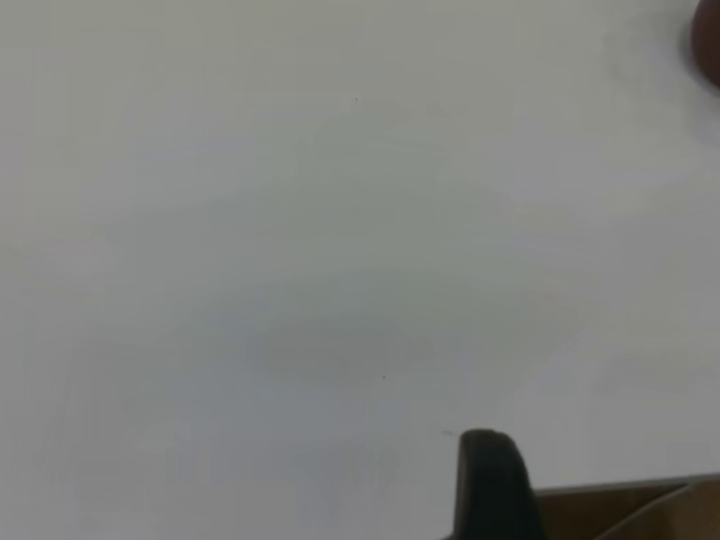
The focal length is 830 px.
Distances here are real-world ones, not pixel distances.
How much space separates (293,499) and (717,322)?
0.270 m

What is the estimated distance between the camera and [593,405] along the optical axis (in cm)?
48.0

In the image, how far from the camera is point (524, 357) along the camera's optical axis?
49.2 cm

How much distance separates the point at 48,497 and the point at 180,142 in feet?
0.785

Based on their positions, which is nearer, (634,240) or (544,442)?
(544,442)

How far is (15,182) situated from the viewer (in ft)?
1.790

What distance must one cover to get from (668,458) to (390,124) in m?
0.271

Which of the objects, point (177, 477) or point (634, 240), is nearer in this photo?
point (177, 477)

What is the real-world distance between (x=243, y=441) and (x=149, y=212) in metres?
0.165

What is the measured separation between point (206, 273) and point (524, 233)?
200 mm

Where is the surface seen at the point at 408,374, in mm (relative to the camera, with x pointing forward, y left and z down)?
(488, -28, 61)

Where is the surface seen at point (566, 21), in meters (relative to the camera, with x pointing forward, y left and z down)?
(0.603, -0.146, -0.176)

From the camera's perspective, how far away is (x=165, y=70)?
58.5 cm

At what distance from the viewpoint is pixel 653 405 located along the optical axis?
480mm

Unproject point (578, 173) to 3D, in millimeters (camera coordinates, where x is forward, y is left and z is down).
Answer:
(548, -142, -62)

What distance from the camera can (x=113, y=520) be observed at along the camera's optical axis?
1.481ft

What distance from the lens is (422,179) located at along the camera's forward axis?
0.546 m

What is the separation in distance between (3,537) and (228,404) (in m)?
0.138

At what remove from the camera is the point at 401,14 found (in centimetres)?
60.7

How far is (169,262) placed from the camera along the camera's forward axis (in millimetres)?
520

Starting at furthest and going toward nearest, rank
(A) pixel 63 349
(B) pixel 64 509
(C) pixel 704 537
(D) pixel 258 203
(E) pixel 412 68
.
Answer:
(C) pixel 704 537 → (E) pixel 412 68 → (D) pixel 258 203 → (A) pixel 63 349 → (B) pixel 64 509

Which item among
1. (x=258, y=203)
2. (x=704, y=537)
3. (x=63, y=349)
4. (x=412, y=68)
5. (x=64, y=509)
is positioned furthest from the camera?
(x=704, y=537)

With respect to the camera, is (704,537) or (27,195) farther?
(704,537)
